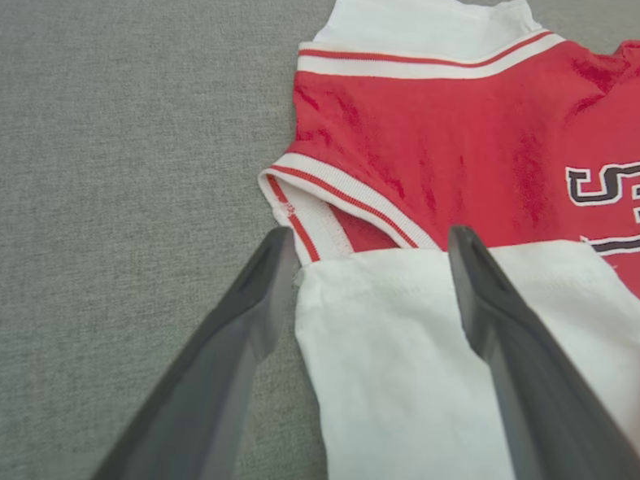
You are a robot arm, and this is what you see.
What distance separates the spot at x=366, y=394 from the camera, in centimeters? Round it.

about 15 cm

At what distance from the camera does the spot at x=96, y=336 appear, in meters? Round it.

about 0.15 m

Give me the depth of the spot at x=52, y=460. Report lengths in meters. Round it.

about 0.13 m

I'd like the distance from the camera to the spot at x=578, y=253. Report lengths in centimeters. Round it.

about 16 cm

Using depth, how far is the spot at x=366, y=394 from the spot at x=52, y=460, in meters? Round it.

about 0.10 m

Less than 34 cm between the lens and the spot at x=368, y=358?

yes

